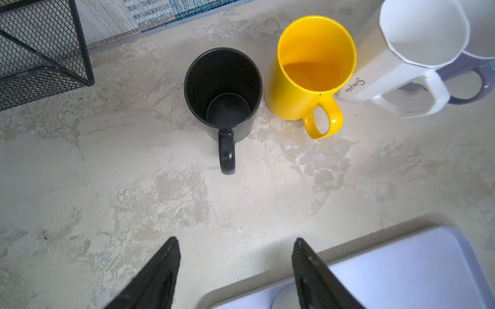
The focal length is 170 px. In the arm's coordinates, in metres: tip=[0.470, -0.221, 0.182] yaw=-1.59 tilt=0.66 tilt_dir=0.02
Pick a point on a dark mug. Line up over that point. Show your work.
Dark mug: pixel (222, 84)
Going straight down, the gripper lands at: (239, 209)
Offset right in the picture ≈ -0.022 m
Offset up in the picture ≈ 0.160 m
Picture right, in the arm's axes = (cos(yaw), sin(yaw)) = (cos(-1.59), sin(-1.59)) = (-0.019, -1.000)
Picture up, in the arm's axes = (-sin(yaw), cos(yaw)) = (1.000, -0.019)
Move = offset right × picture right + offset up × picture up = -0.022 × (-0.019, -1.000) + 0.160 × (1.000, -0.019) = (0.160, 0.019) m
New position = tip + move = (0.470, -0.221) + (0.160, 0.019) = (0.630, -0.202) m
Distance to move = √(0.160² + 0.019²) = 0.161 m
Lined up to begin with (within 0.02 m)? 0.161 ≥ 0.02, so no
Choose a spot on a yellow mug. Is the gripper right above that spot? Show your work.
Yellow mug: pixel (312, 43)
Going straight down, the gripper lands at: (239, 209)
Offset right in the picture ≈ 0.088 m
Offset up in the picture ≈ 0.187 m
Picture right, in the arm's axes = (cos(yaw), sin(yaw)) = (cos(-1.59), sin(-1.59)) = (-0.019, -1.000)
Picture up, in the arm's axes = (-sin(yaw), cos(yaw)) = (1.000, -0.019)
Move = offset right × picture right + offset up × picture up = 0.088 × (-0.019, -1.000) + 0.187 × (1.000, -0.019) = (0.185, -0.092) m
New position = tip + move = (0.470, -0.221) + (0.185, -0.092) = (0.655, -0.313) m
Distance to move = √(0.185² + (-0.092)²) = 0.207 m
Lined up (within 0.02 m)? 0.207 ≥ 0.02, so no
